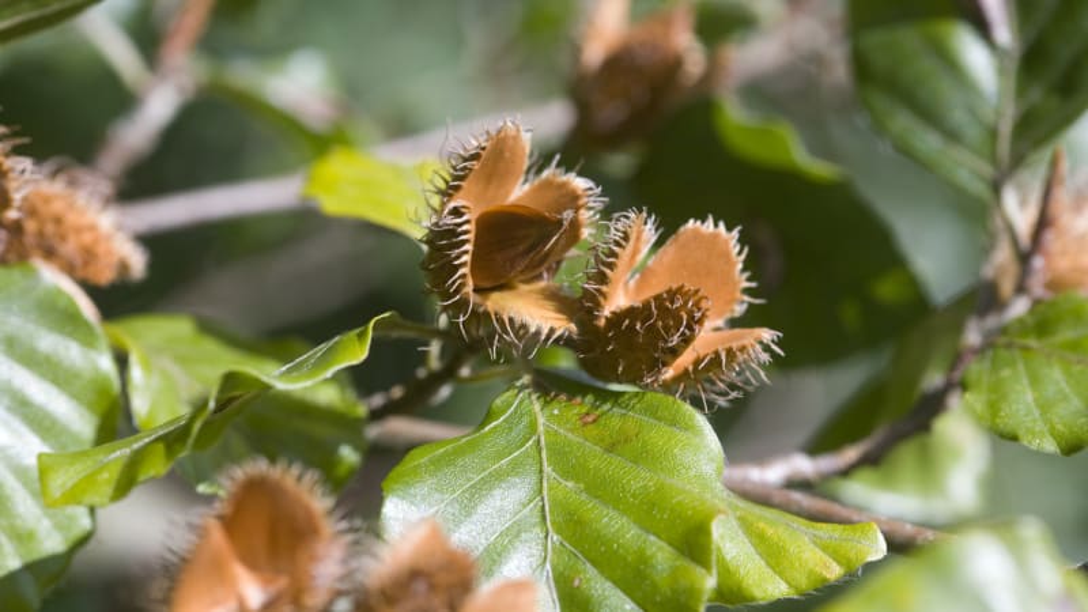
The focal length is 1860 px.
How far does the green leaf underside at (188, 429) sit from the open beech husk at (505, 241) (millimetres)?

40mm

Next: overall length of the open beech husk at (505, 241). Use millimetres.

24mm

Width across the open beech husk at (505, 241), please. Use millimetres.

17mm

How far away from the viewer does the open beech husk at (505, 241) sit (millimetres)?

205mm

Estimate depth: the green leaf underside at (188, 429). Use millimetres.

194mm

